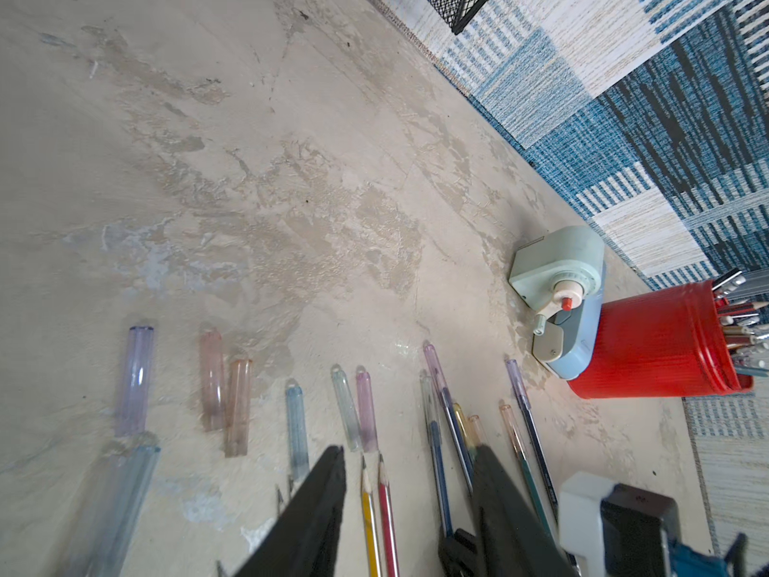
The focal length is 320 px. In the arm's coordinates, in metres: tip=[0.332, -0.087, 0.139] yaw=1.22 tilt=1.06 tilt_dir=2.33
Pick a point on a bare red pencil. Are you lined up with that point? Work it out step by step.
Bare red pencil: at (384, 477)
Where the gripper would land if lowered straight down: (279, 451)
Offset right in the image ≈ 0.068 m
Offset up in the image ≈ -0.015 m
Image right, in the arm's axes = (cos(yaw), sin(yaw)) = (cos(1.22), sin(1.22)) = (0.344, 0.939)
Image up, in the arm's axes = (-sin(yaw), cos(yaw)) = (-0.939, 0.344)
Move = offset right × image right + offset up × image up = 0.068 × (0.344, 0.939) + (-0.015) × (-0.939, 0.344) = (0.037, 0.059) m
New position = tip + move = (0.332, -0.087) + (0.037, 0.059) = (0.369, -0.028) m
Distance to move = √(0.037² + 0.059²) = 0.070 m
Lined up (within 0.02 m)? 0.070 ≥ 0.02, so no
